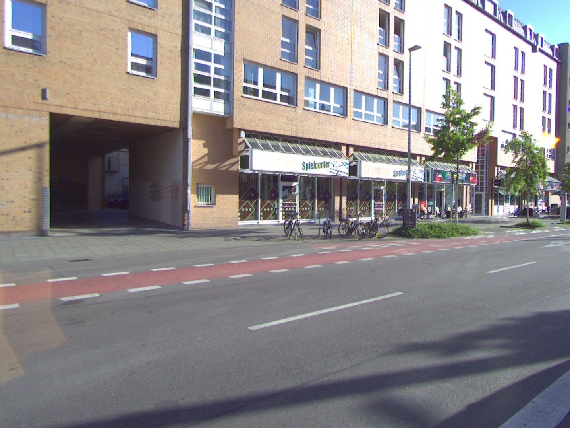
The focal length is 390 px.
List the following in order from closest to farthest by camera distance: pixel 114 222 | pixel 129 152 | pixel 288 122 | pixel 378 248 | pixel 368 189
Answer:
pixel 378 248 < pixel 114 222 < pixel 288 122 < pixel 129 152 < pixel 368 189

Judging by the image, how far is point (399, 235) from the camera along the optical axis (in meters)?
17.8

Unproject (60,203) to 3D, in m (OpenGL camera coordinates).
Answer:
(-14.76, 0.69, -27.01)

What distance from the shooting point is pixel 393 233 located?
18596 millimetres

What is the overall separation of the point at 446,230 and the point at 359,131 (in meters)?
8.59

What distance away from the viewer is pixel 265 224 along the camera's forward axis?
69.2 feet

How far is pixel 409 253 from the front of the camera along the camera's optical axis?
1148 centimetres

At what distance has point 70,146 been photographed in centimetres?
2676

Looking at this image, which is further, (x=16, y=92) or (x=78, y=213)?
(x=78, y=213)

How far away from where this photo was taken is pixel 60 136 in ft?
72.7

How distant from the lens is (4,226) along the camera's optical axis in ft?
45.9

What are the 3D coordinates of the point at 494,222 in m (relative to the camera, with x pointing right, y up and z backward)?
(14.25, -0.61, -25.99)

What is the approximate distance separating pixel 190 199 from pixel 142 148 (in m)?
6.29

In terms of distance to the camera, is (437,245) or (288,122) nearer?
(437,245)

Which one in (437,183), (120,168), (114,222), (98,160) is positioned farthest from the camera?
(120,168)

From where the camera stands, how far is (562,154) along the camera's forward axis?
44757mm

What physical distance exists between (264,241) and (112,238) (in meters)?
5.30

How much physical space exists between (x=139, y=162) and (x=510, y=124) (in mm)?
33477

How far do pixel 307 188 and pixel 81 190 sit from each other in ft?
58.8

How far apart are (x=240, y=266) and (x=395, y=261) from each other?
3975 millimetres

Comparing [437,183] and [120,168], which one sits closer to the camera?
[437,183]

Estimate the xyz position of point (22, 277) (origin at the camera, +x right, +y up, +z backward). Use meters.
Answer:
(-5.23, -1.21, -8.29)

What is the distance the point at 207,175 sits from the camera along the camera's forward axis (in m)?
19.0
